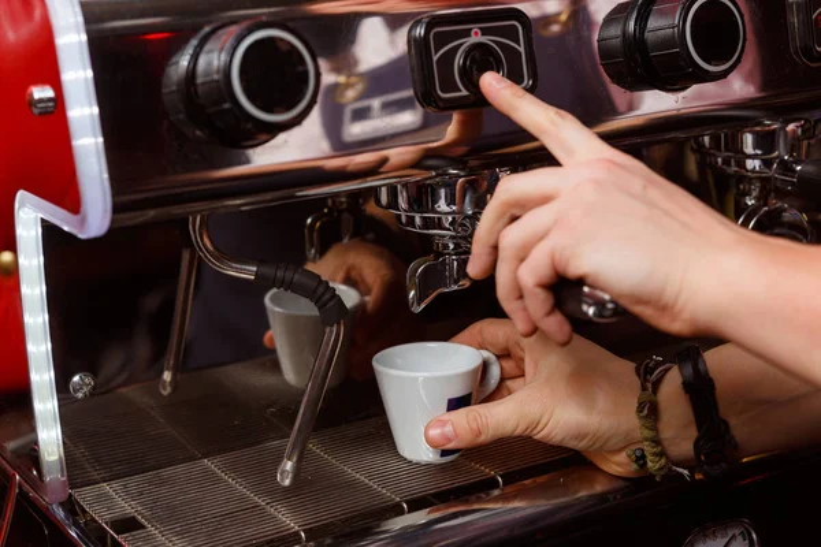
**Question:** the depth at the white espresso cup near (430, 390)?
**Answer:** approximately 91.4 cm

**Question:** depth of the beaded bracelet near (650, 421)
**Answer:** approximately 91.3 cm

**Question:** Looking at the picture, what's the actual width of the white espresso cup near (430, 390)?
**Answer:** approximately 6.5 cm

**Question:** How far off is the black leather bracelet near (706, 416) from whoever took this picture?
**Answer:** approximately 91.6 cm

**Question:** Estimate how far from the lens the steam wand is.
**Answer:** approximately 91.1 cm

